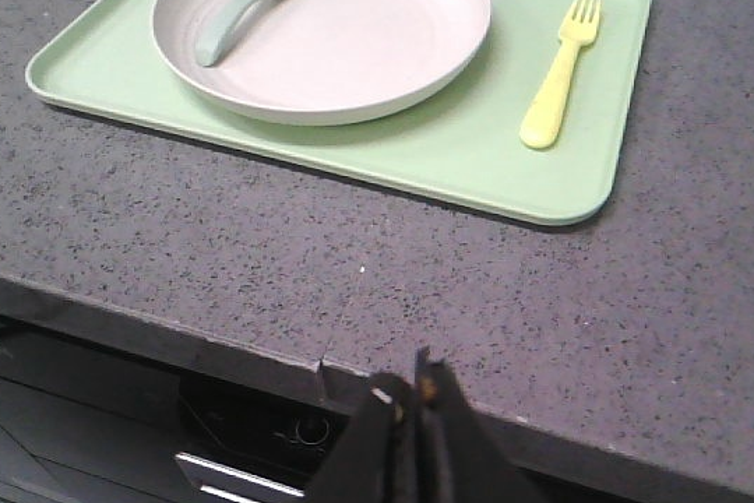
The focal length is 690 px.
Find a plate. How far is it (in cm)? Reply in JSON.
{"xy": [390, 16], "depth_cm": 49.4}
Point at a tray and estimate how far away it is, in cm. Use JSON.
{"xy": [451, 148], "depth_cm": 41.0}
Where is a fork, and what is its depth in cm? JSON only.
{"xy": [578, 30], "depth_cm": 47.9}
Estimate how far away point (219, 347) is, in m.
0.333
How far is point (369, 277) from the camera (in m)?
0.352
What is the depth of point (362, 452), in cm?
8.6
